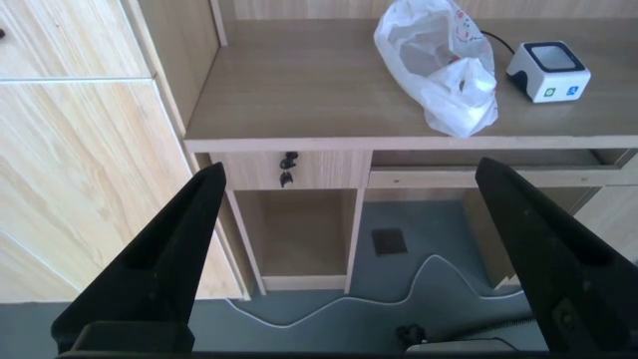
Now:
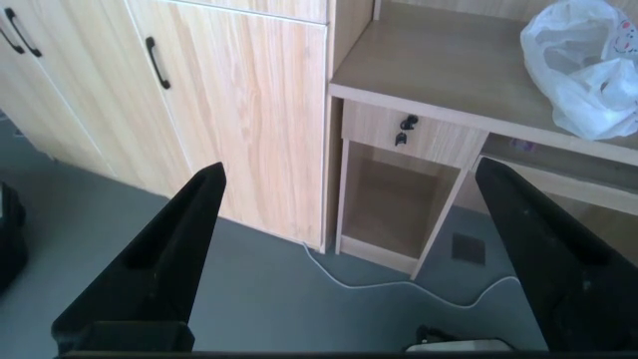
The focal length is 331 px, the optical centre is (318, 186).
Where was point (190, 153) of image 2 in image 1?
[39, 250]
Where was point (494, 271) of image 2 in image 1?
[418, 254]
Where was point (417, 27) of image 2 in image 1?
[271, 44]
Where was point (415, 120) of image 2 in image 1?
[294, 155]
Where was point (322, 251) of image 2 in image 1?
[247, 298]
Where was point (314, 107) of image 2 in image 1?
[176, 167]
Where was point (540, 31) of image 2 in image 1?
[391, 29]
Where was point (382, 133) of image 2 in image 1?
[264, 176]
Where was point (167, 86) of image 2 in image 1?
out of view
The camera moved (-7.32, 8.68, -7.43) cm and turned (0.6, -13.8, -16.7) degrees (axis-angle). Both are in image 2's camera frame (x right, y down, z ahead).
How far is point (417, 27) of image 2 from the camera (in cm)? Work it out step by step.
In image 1: (271, 44)
Lens distortion: small
Corrected for the turn = (271, 44) rotated by (-0.6, 13.8, 16.7) degrees = (393, 51)
Parallax in x = 393 - 417 = -24 px
Pixels from centre = 393 - 318 = 75 px
Depth = (focal length * move right - pixels from centre * move ahead) / parallax = (331 * (-7.32) - 75 * (-7.43)) / (-24) = (-2422.92 - (-557.25)) / (-24) = -1865.67 / (-24) = 77.7 cm
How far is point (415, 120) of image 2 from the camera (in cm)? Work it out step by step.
In image 1: (294, 155)
Lens distortion: small
Corrected for the turn = (294, 155) rotated by (-0.6, 13.8, 16.7) degrees = (383, 164)
Parallax in y = 164 - 120 = 44 px
Pixels from centre = 164 - 186 = -22 px
Depth = (focal length * move down - pixels from centre * move ahead) / parallax = (331 * 8.68 - (-22) * (-7.43)) / 44 = (2873.08 - 163.46) / 44 = 2709.62 / 44 = 61.6 cm
